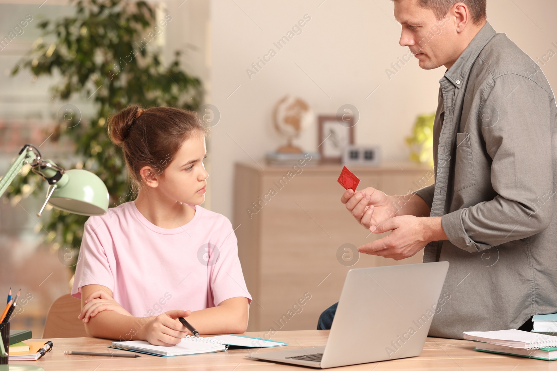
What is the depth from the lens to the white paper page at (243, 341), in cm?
427.6
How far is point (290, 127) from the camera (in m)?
5.976
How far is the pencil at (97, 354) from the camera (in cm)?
385.4
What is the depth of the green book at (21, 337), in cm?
398.2
